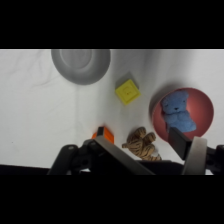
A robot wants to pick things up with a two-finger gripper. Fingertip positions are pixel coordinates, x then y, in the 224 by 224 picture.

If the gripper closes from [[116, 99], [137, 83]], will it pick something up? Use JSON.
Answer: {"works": true}

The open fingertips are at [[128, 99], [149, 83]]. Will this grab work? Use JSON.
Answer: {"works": false, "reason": "finger_hits_object"}

